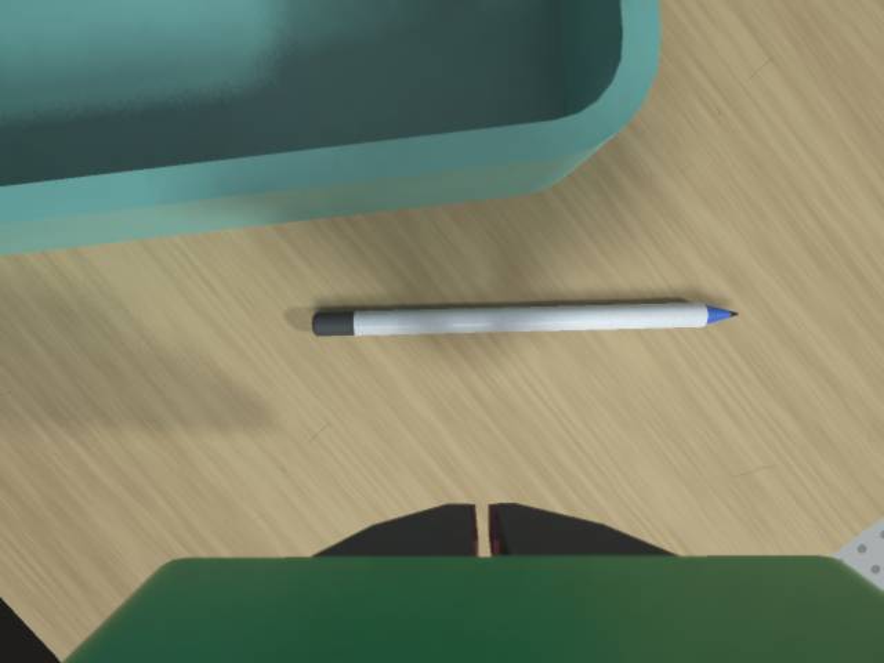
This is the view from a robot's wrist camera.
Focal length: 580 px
* **the pen horizontal side vs hand:** right
* **the surface at (779, 4) horizontal side vs hand:** right
* **the surface at (274, 90) horizontal side vs hand:** left
* **the pen forward separation from fingertips along the tool axis (metres):** 0.04
* **fingertips → the surface at (478, 448) (metres):** 0.05
